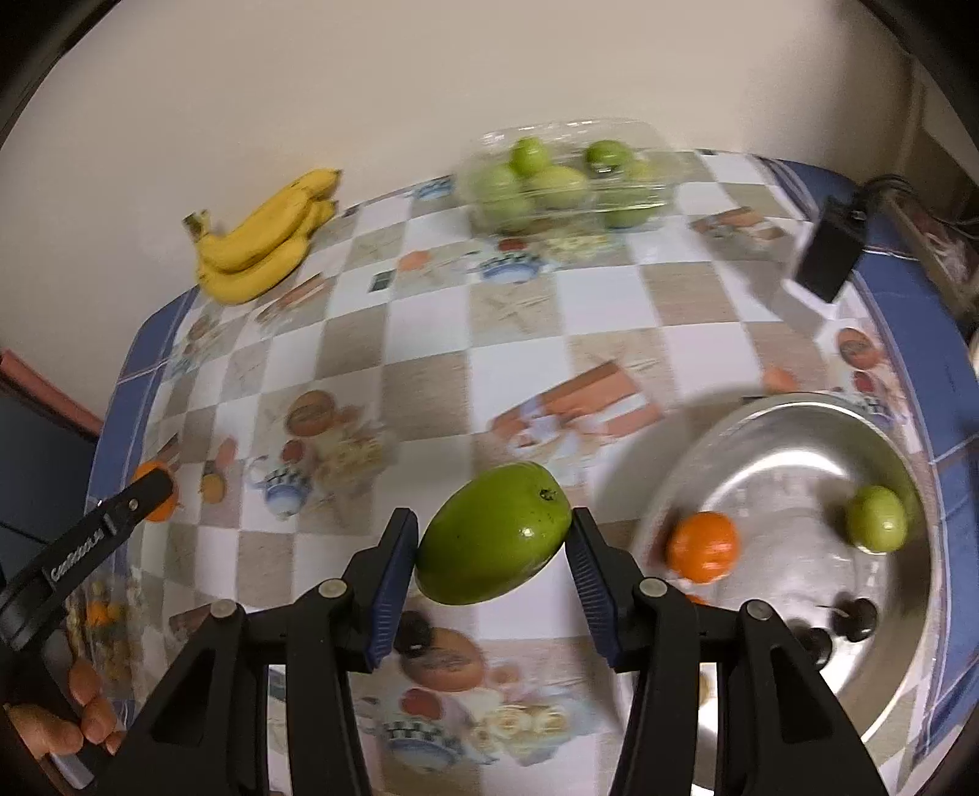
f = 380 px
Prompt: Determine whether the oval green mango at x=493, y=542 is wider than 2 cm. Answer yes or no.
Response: yes

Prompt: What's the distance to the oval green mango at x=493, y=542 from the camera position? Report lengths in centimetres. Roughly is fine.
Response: about 10 cm

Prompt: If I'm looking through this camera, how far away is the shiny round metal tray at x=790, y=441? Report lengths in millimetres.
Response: about 171 mm

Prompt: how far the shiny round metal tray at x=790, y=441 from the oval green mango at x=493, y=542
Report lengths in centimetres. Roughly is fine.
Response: about 19 cm

